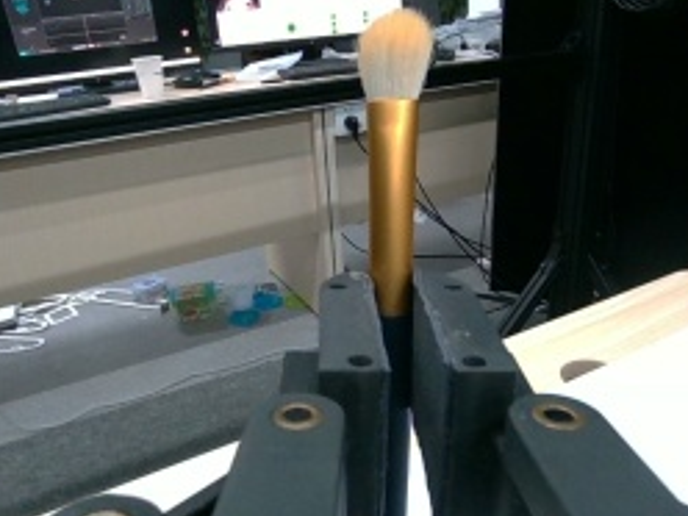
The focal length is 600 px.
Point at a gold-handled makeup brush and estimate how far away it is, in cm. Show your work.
Location: (395, 43)
Endpoints: (395, 12), (395, 314)
Size in pixels = 314 - 12 = 302 px
Actual size ~ 5.1 cm
Distance from the camera = focal length * actual size / size in pixels = 600 * 5.1 / 302 = 10.1 cm
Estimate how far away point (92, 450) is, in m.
1.47
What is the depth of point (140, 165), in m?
1.45
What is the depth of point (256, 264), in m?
2.26
